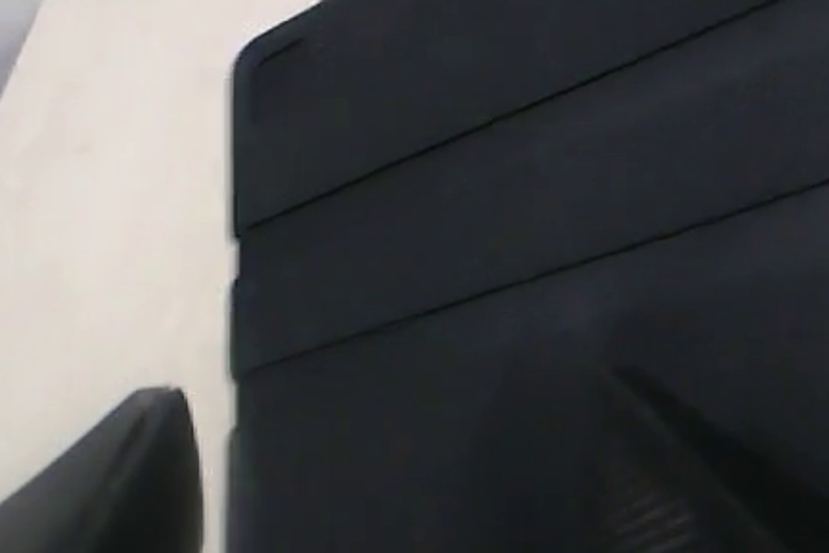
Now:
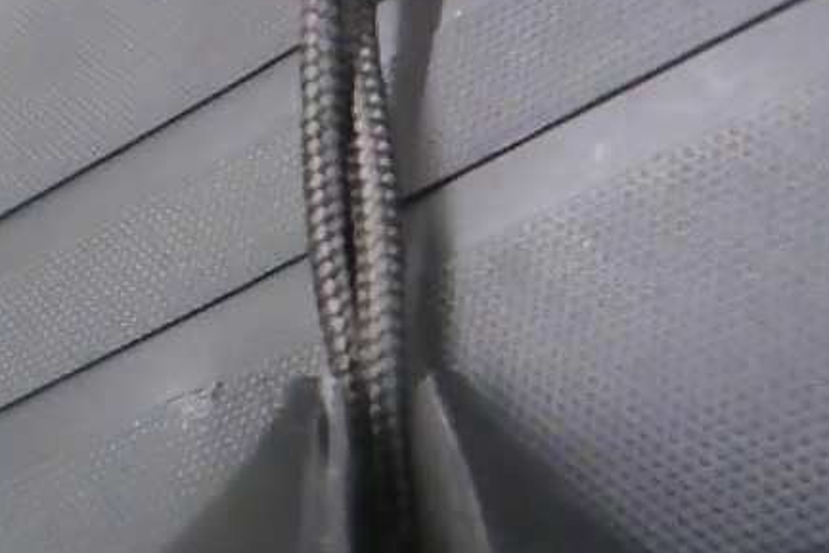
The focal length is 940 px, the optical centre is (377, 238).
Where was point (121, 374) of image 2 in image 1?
[533, 306]
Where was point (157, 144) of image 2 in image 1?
[582, 106]
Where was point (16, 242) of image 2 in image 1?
[439, 177]
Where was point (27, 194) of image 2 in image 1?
[453, 136]
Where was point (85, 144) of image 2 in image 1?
[511, 98]
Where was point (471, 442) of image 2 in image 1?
on the gripper
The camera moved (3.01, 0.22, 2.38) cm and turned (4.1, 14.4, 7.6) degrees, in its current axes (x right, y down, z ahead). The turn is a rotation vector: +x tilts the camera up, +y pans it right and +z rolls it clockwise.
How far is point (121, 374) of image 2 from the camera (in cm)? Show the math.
Match in image 1: (533, 306)
Lens distortion: small
Corrected for the turn = (533, 306) rotated by (-4.1, -14.4, -7.6) degrees = (308, 368)
Shift in x = 308 - 121 = 187 px
Pixels from centre = 308 - 377 = -69 px
Depth = (focal length · move right - pixels from centre · move ahead) / shift = (940 · 3.01 - (-69) · 2.38) / 187 = (2829.4 - (-164.22)) / 187 = 2993.62 / 187 = 16.0 cm
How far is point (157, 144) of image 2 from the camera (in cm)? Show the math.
Match in image 1: (582, 106)
Lens distortion: small
Corrected for the turn = (582, 106) rotated by (-4.1, -14.4, -7.6) degrees = (328, 166)
Shift in x = 328 - 157 = 171 px
Pixels from centre = 328 - 377 = -49 px
Depth = (focal length · move right - pixels from centre · move ahead) / shift = (940 · 3.01 - (-49) · 2.38) / 171 = (2829.4 - (-116.62)) / 171 = 2946.02 / 171 = 17.2 cm
